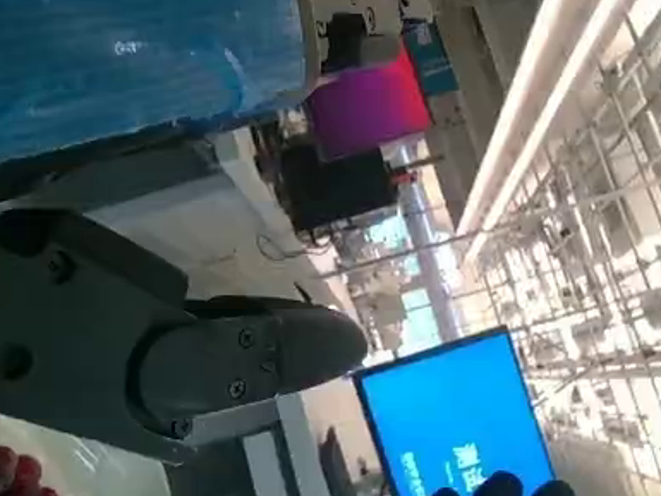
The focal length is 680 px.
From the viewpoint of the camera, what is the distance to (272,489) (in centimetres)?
125.3

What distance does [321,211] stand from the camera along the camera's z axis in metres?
2.015

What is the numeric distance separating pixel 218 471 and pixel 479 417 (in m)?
0.561

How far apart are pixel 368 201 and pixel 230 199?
18.49 inches

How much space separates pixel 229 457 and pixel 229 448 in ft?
0.069

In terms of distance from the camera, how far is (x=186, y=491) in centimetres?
143.3

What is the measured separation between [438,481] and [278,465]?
1.116ft

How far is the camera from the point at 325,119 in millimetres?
1944

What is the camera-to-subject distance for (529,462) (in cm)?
137.3

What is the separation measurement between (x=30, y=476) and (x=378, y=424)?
114.6 centimetres

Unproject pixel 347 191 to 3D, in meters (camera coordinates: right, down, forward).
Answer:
(0.051, -0.169, 2.022)

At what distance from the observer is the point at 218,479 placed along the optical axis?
4.681 feet

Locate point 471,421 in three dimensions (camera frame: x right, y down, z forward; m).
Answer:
(0.289, 0.356, 1.377)

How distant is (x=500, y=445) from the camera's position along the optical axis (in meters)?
1.375

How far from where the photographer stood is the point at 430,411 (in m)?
1.377

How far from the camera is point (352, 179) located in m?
2.026

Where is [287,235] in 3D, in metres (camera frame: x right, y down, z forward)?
(-0.130, -0.036, 2.053)
